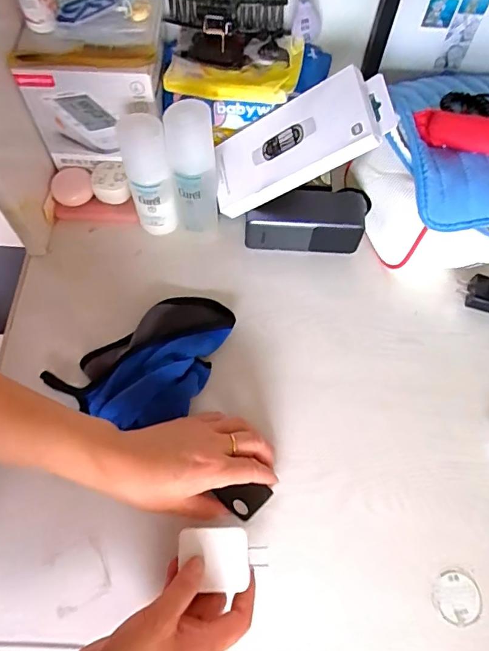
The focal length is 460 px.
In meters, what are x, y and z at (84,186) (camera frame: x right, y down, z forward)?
(-0.184, -0.160, 0.527)

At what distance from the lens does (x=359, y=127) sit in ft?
1.377

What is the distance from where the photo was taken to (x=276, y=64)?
457 millimetres

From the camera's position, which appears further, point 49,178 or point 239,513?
point 49,178

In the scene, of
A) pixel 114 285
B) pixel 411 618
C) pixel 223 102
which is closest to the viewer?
pixel 411 618

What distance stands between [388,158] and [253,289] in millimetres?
199

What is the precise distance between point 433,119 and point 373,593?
17.27 inches

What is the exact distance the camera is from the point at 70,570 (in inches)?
15.73

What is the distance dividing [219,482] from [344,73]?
0.381 meters

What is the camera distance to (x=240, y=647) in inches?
14.78

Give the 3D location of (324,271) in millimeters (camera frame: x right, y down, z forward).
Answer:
(92, -63, 538)

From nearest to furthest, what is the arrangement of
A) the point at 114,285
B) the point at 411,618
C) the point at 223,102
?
the point at 411,618 → the point at 223,102 → the point at 114,285

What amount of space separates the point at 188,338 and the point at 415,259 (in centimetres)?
27.6

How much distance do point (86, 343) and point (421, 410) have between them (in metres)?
0.359

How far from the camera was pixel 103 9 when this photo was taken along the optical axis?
430 millimetres

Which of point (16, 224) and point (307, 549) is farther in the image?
point (16, 224)

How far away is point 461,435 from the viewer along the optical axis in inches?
18.43

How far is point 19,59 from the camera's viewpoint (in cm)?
43.1

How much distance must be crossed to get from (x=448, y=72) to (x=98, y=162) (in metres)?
0.415

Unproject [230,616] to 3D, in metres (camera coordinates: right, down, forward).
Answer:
(-0.011, 0.221, 0.350)

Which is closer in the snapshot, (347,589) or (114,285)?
(347,589)

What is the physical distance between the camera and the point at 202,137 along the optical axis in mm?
408

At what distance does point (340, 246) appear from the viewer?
530 mm
